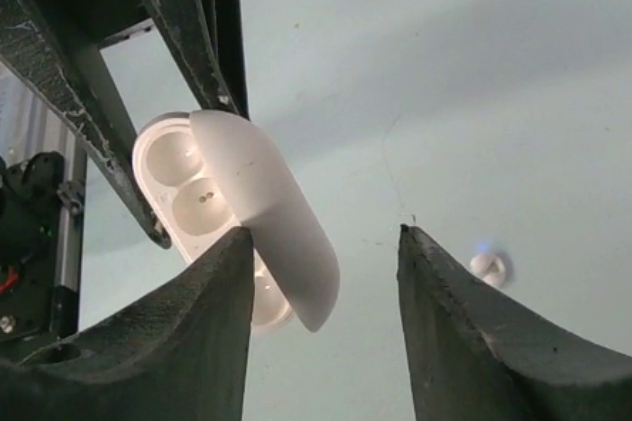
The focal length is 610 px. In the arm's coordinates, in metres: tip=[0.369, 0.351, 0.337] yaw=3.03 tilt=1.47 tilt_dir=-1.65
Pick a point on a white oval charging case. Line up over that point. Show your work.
White oval charging case: pixel (211, 171)
Spot straight below the gripper: (330, 245)
Error right in the picture ~ -0.025 m
Error up in the picture ~ 0.014 m
Picture right, in the arm's axes = (cos(yaw), sin(yaw)) = (cos(3.03), sin(3.03)) = (-0.994, 0.111)
Picture up, in the arm's axes = (-sin(yaw), cos(yaw)) = (-0.111, -0.994)
Move = error right * picture right + error up * picture up = -0.025 * (-0.994, 0.111) + 0.014 * (-0.111, -0.994) = (0.023, -0.017) m
New position = tip + move = (0.369, 0.351) + (0.023, -0.017) = (0.392, 0.334) m
Distance to move = sqrt(0.023**2 + (-0.017)**2) = 0.029 m
Already lined up (within 0.02 m)? 0.029 >= 0.02, so no
